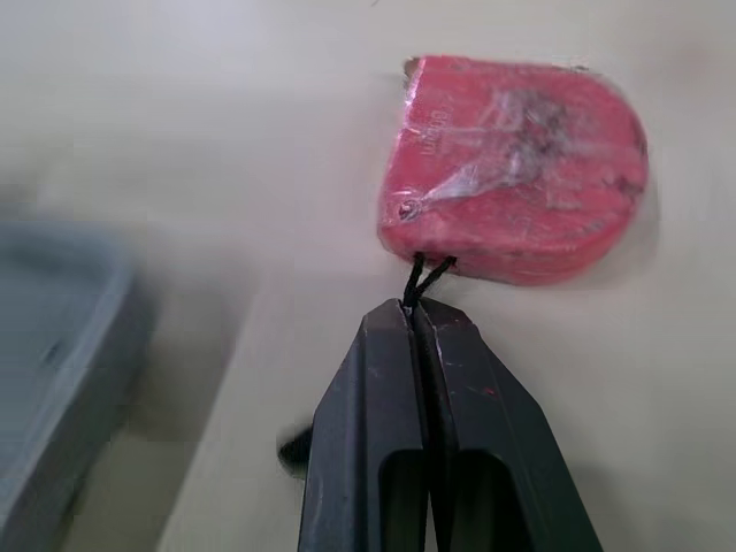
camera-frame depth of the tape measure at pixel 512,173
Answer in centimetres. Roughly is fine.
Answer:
9 cm.
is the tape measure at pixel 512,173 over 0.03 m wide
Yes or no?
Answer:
Yes.
